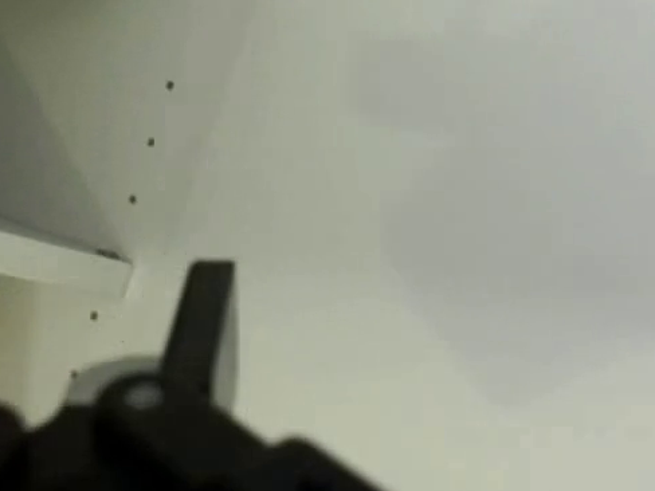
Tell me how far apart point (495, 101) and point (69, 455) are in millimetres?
315

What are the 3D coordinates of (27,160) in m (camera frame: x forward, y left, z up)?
(0.573, 0.176, 0.050)

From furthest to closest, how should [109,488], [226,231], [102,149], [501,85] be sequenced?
[102,149] > [226,231] > [501,85] > [109,488]

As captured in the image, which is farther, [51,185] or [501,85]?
[51,185]

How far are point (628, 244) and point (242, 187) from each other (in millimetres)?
191

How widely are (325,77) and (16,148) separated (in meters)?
0.224

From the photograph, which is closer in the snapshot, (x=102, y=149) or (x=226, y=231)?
(x=226, y=231)

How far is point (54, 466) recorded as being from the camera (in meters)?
0.112

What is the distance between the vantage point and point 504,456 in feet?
1.219

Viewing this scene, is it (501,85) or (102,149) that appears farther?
(102,149)

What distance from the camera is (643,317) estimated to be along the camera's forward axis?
35.1 centimetres

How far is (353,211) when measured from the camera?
1.417ft

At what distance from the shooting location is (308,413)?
425 millimetres

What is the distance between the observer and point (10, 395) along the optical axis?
0.536 m

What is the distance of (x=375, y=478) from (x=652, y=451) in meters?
0.112

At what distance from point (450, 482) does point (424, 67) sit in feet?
0.568

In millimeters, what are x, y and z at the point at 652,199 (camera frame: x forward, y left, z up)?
(357, -118, 17)

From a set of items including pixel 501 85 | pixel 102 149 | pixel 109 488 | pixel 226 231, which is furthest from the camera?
pixel 102 149

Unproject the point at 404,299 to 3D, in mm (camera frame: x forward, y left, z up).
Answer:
(409, -32, -22)

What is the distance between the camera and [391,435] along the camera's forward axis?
400 mm

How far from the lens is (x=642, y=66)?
36.9 cm

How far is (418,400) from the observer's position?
0.396 m
